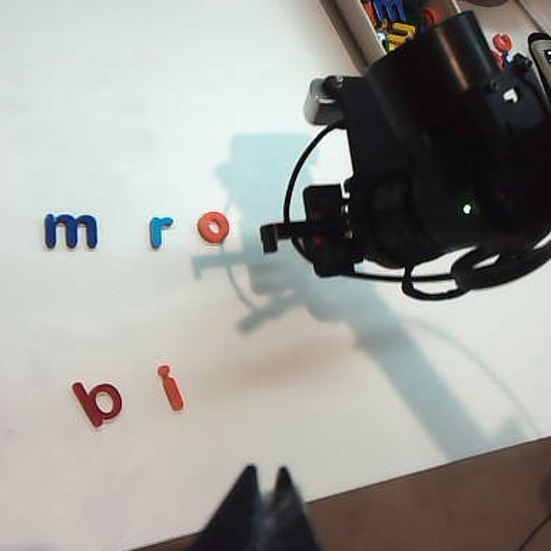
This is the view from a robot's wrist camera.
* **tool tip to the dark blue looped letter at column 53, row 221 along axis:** 33.2 centimeters.
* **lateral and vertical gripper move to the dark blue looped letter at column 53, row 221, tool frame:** 18.4 centimeters to the left, then 13.4 centimeters down.
